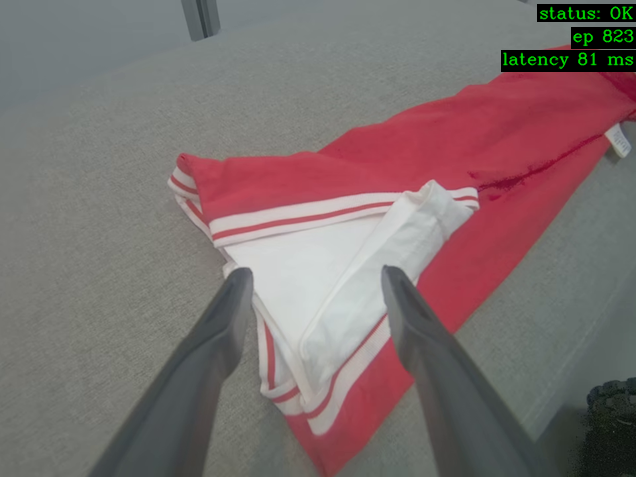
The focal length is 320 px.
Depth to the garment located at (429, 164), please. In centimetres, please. The camera is 23.2 cm from the garment located at (429, 164).
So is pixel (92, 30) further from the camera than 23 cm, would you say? Yes
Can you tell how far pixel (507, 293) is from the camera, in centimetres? Maybe 21.0 cm.
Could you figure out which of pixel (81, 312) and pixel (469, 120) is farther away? That would be pixel (469, 120).
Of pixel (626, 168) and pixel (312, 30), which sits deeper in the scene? It would be pixel (312, 30).
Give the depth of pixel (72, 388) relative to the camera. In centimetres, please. The camera is 16.1 cm from pixel (72, 388).
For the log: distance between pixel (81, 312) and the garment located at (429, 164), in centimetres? Around 23.8 cm, point to point.
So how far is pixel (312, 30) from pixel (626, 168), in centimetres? I get 35.4 cm.
